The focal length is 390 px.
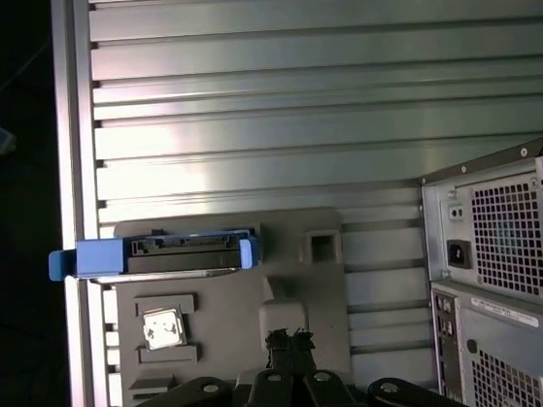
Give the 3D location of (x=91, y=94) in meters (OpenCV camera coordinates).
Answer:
(-0.178, -0.108, 0.378)

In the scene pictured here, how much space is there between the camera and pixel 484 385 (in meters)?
0.29

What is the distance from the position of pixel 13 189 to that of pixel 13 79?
34.2cm

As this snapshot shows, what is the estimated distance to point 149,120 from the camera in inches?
14.82

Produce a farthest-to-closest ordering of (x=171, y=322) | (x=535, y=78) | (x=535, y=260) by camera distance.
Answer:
1. (x=535, y=78)
2. (x=171, y=322)
3. (x=535, y=260)

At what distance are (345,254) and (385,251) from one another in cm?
4.0

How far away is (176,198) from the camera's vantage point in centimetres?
37.3

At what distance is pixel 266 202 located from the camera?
1.234 feet

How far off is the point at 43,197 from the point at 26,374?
53.2cm

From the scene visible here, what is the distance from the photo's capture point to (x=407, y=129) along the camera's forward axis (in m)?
0.39

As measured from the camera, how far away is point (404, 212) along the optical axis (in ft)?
1.25

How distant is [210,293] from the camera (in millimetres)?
361

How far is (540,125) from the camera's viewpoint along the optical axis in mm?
392

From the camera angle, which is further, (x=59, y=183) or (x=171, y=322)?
(x=59, y=183)

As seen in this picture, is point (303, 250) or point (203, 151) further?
point (203, 151)

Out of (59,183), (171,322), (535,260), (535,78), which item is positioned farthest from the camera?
(535,78)

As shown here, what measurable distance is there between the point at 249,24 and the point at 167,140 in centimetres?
14.2

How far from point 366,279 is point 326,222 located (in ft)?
0.22

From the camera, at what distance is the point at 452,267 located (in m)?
0.35

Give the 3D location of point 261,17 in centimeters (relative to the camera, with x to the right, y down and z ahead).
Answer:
(-1.0, -18.6, 38.7)

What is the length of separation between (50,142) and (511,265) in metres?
1.24

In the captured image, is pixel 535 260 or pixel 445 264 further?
pixel 445 264

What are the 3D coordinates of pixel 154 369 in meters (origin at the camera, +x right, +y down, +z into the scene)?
(-0.108, 0.154, 0.350)
